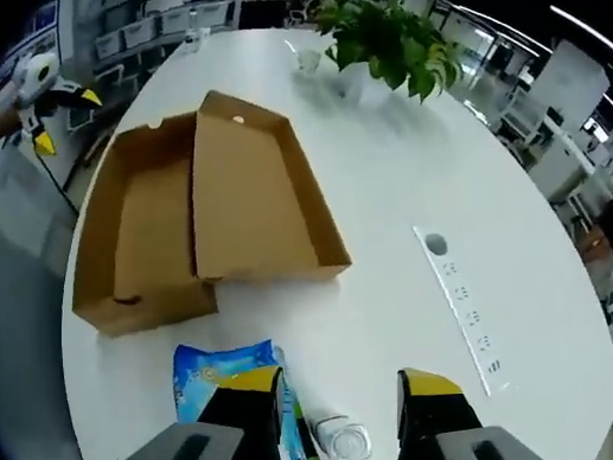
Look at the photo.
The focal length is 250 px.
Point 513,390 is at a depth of 218 mm.
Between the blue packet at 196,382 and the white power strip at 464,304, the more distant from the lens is the white power strip.
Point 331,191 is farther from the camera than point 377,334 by 123 mm.
